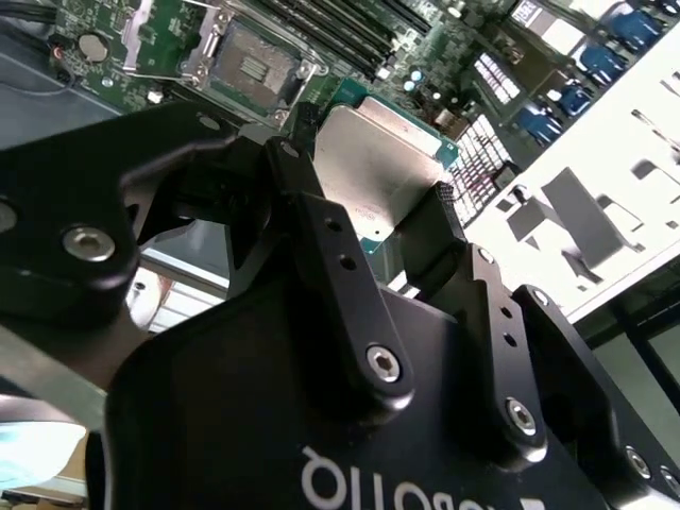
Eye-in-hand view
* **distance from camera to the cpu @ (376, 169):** 14.6 cm.
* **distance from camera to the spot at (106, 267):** 6.3 cm.
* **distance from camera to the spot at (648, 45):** 19.8 cm.
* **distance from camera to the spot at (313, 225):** 8.7 cm.
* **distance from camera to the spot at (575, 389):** 10.5 cm.
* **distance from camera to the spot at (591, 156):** 40.3 cm.
